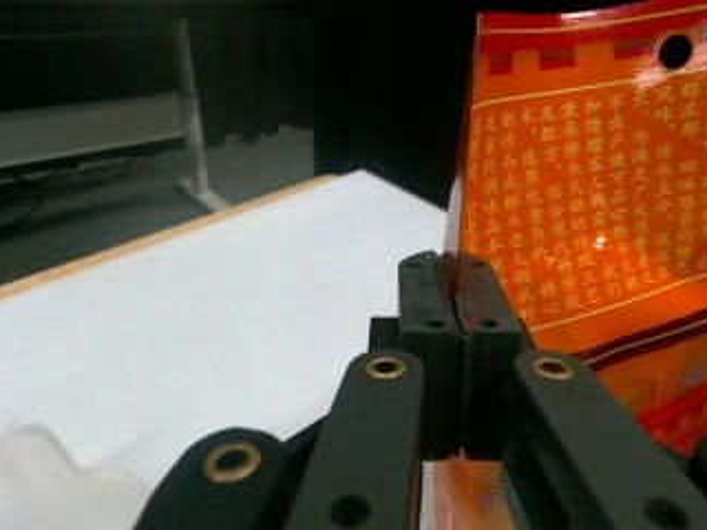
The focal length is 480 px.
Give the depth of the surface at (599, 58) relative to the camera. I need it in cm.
11.4 cm
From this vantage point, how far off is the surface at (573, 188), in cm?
12.9 cm
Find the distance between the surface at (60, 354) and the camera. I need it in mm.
343 mm
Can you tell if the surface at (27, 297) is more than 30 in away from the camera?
no
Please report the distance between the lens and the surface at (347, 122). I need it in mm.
1348 mm
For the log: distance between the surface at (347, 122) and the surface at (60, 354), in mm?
1121 mm
